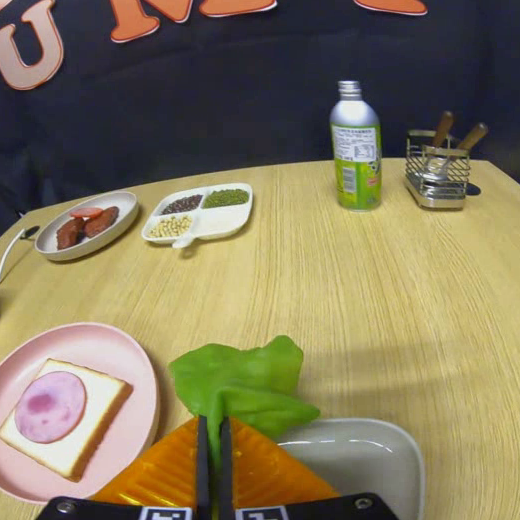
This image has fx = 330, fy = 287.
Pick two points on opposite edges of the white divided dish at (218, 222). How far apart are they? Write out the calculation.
Actual span ≈ 17.3 cm
Opposite edges: (143, 228), (253, 201)
Apparent span = √((253 − 143)² + (228 − 201)²) = 113 px
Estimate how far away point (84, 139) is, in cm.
77.9
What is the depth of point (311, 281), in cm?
33.1
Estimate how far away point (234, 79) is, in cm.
54.5
